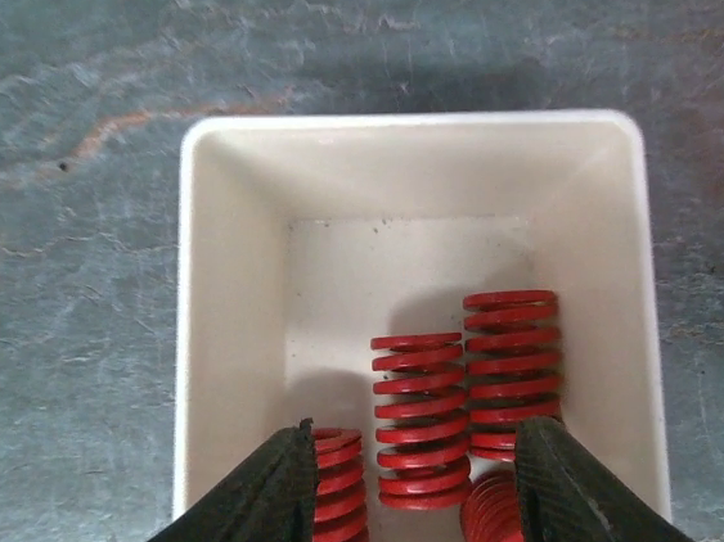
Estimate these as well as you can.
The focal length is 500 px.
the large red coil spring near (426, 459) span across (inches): 0.9
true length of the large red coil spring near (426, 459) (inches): 2.0
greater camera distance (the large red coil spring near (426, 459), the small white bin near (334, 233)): small white bin
